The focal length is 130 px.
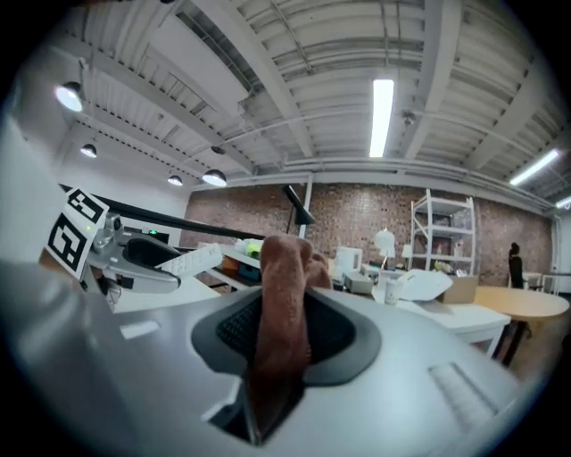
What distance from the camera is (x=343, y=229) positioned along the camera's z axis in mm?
2535

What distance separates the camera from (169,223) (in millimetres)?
790

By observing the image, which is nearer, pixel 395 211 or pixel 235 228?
pixel 395 211

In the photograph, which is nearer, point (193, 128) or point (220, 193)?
point (193, 128)

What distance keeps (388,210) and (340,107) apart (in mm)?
1989

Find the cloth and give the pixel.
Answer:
(284, 295)

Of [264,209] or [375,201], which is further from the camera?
[264,209]

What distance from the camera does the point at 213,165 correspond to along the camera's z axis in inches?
157.95

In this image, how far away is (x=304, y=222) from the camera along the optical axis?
765mm

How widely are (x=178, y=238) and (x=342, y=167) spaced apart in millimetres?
6732

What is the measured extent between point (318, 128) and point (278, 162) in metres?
1.299

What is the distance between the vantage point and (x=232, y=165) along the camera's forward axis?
3.907 m

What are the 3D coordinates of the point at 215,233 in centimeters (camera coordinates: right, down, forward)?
(-66.8, 9.8, 116.0)

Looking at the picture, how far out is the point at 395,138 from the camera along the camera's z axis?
5.841 ft

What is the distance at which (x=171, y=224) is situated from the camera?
31.86 inches

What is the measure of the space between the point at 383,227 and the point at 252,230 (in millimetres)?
3028

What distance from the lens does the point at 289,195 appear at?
0.681 m

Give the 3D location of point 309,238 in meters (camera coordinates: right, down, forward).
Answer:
(0.457, 0.334, 2.789)
